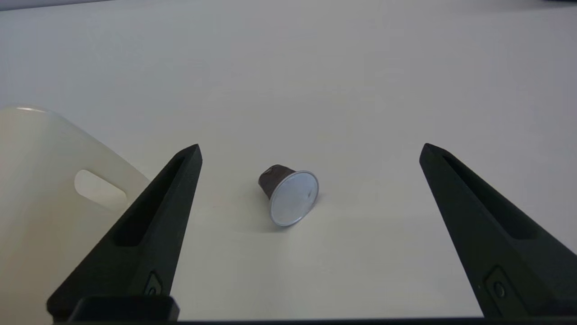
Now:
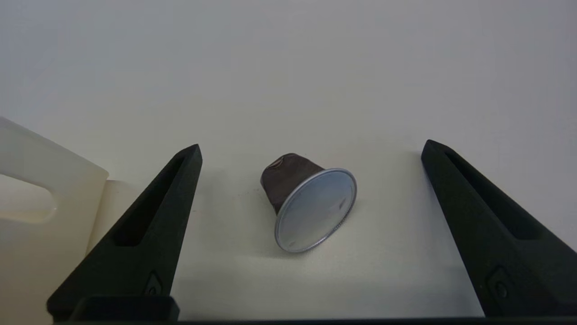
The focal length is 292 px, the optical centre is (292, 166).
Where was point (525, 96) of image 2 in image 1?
[424, 124]
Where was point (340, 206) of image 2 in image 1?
[307, 196]
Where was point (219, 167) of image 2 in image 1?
[229, 178]
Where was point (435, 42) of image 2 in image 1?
[369, 91]
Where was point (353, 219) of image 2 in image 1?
[317, 205]
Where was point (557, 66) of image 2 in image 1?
[443, 105]
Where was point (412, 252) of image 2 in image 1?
[353, 222]
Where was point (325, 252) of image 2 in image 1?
[300, 226]
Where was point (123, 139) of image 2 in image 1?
[159, 163]
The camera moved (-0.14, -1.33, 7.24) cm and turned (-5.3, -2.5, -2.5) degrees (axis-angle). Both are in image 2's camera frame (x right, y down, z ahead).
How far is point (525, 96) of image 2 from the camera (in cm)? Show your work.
Same point in image 1: (424, 124)
Lens distortion: small
Corrected for the turn = (424, 124) rotated by (5.3, 2.5, 2.5) degrees = (445, 101)
Parallax in x = 445 - 525 = -80 px
Pixels from centre = 445 - 292 = 153 px
Depth = (focal length × move right - pixels from centre × move ahead) / parallax = (292 × (-0.14) - 153 × 7.24) / (-80) = (-40.88 - 1107.72) / (-80) = -1148.6 / (-80) = 14.4 cm
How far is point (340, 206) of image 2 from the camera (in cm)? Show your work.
Same point in image 1: (307, 196)
Lens distortion: small
Corrected for the turn = (307, 196) rotated by (5.3, 2.5, 2.5) degrees = (319, 170)
Parallax in y = 170 - 206 = -36 px
Pixels from centre = 170 - 166 = 4 px
Depth = (focal length × move down - pixels from centre × move ahead) / parallax = (292 × (-1.33) - 4 × 7.24) / (-36) = (-388.36 - 28.96) / (-36) = -417.32 / (-36) = 11.6 cm
